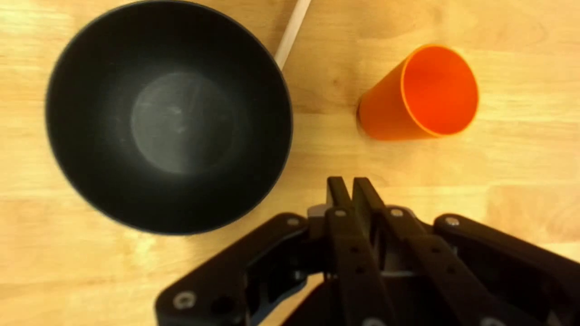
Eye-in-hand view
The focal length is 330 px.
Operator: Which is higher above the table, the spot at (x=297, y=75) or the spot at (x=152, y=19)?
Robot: spot at (x=152, y=19)
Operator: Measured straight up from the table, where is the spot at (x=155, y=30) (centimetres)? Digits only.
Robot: 4.0
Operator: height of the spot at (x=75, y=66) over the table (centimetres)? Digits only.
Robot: 5.4
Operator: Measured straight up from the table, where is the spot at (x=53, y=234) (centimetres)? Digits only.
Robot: 0.0
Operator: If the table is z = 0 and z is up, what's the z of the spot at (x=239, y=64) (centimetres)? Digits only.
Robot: 2.9
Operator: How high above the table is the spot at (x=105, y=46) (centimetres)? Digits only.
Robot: 4.5
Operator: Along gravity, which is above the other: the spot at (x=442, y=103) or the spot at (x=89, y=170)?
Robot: spot at (x=442, y=103)
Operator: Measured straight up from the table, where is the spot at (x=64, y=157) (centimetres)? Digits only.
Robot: 6.0
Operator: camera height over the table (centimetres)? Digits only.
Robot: 32.3
